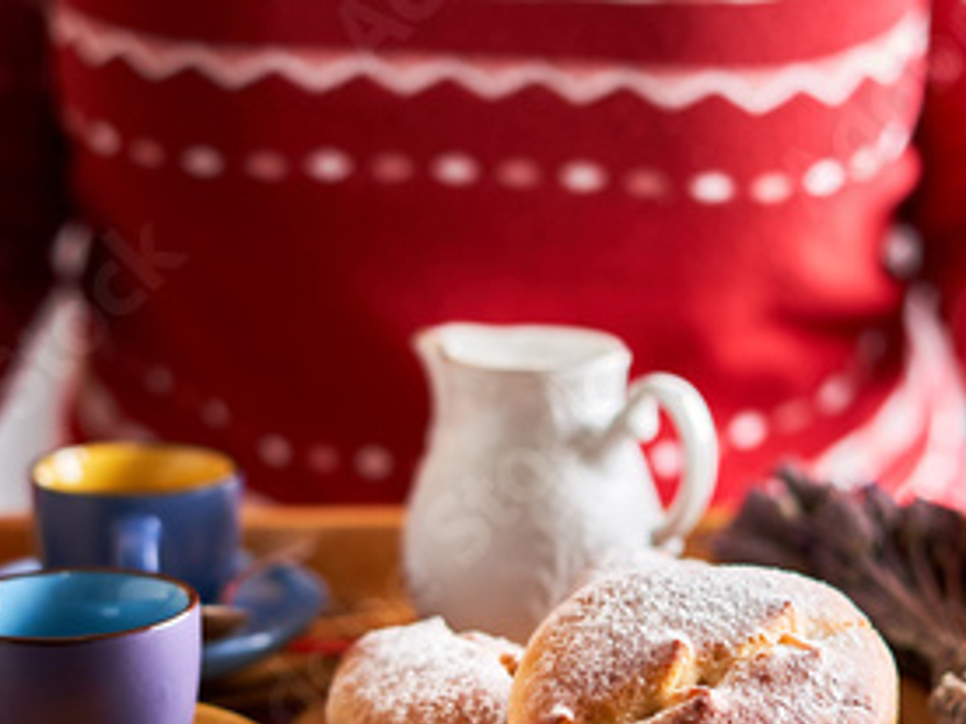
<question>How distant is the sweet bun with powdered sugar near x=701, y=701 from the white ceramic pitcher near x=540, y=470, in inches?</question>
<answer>I get 5.9 in.</answer>
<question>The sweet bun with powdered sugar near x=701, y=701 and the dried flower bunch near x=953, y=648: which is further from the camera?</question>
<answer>The farther one is the dried flower bunch.</answer>
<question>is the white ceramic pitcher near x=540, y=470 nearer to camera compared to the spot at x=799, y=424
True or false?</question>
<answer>True</answer>
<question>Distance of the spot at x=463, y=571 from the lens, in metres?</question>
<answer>Close to 0.846 m.</answer>
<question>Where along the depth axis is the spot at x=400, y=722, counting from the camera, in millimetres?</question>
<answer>Maybe 744 mm.</answer>
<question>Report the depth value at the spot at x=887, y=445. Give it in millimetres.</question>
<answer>I'd estimate 1069 mm.</answer>
